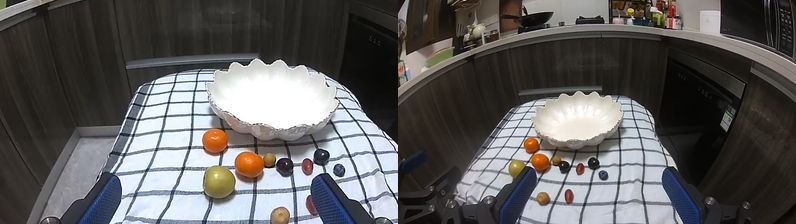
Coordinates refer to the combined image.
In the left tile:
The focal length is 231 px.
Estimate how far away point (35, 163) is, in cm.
73.1
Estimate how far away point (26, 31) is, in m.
0.671
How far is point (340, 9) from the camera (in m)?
0.846
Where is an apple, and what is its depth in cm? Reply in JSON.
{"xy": [219, 181], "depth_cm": 30.1}
